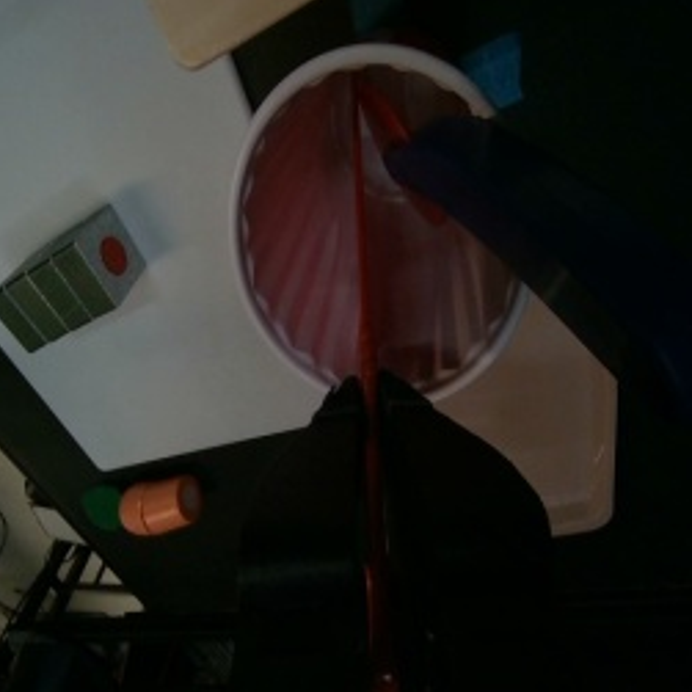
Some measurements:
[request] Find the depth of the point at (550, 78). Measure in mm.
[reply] 209 millimeters
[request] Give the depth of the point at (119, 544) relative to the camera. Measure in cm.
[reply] 50.4 centimeters
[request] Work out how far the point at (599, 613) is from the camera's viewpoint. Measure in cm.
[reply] 42.0 centimeters
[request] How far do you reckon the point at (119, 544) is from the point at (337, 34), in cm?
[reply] 48.8 centimeters
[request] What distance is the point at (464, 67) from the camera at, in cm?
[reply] 21.2 centimeters
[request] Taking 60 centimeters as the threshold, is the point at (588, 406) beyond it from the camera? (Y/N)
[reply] N
